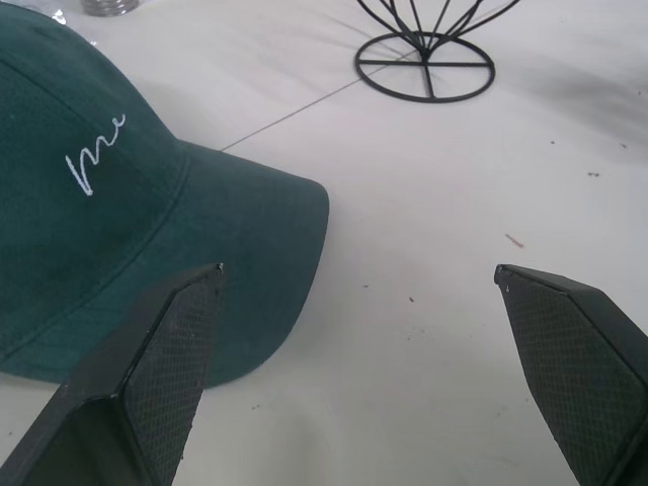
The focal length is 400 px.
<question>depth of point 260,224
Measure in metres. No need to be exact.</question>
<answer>Looking through the camera, point 260,224 is about 0.21 m away.</answer>
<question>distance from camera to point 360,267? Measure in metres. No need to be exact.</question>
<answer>Point 360,267 sits 0.23 m from the camera.</answer>
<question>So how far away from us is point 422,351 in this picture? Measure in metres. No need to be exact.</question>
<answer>Along the camera's viewing axis, point 422,351 is 0.19 m out.</answer>
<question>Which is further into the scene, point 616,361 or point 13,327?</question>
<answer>Of point 616,361 and point 13,327, the one farther from the camera is point 13,327.</answer>
